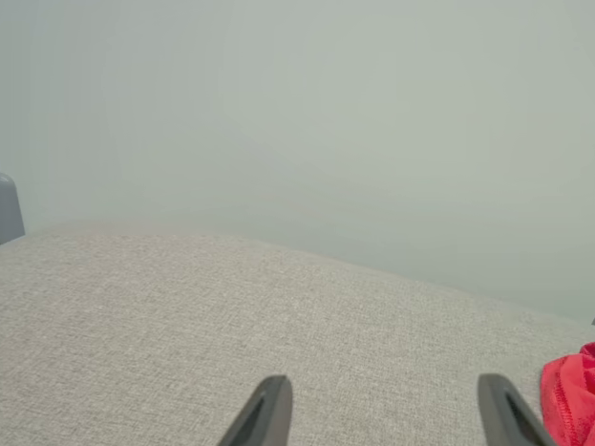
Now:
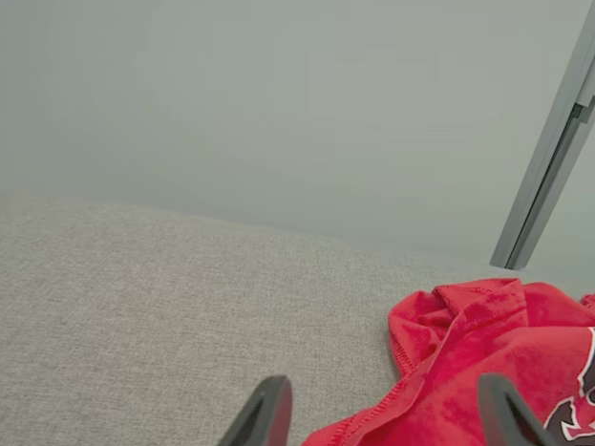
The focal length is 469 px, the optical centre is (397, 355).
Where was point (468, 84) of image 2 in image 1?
[588, 153]
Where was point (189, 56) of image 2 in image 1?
[334, 119]
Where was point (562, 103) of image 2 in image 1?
out of view
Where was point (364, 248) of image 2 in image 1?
[488, 302]
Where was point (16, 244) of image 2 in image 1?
[197, 273]
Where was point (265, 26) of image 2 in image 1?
[405, 95]
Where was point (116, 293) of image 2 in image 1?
[282, 324]
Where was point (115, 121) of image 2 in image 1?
[262, 170]
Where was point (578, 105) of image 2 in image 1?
out of view
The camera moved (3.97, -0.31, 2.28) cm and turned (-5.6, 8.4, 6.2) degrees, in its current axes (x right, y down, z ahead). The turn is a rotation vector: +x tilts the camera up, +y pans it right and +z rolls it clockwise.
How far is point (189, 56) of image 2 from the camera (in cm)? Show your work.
Match in image 1: (334, 119)
Lens distortion: too large to triangulate
Depth ≈ 54.0 cm
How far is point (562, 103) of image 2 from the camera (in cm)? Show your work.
Match in image 1: out of view, so can't triangulate
Depth ≈ 61.0 cm
